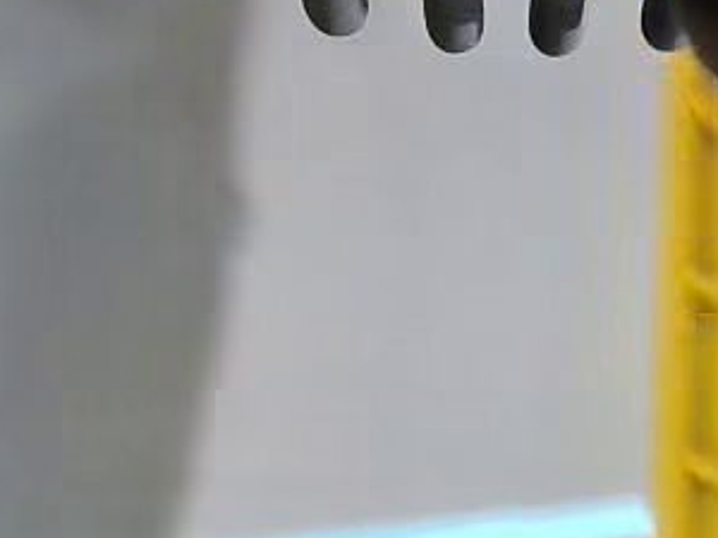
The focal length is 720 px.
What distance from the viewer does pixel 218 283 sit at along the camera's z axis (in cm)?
71.1

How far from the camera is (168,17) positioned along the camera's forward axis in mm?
698

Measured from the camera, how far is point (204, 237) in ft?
2.321

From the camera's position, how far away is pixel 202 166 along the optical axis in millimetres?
706
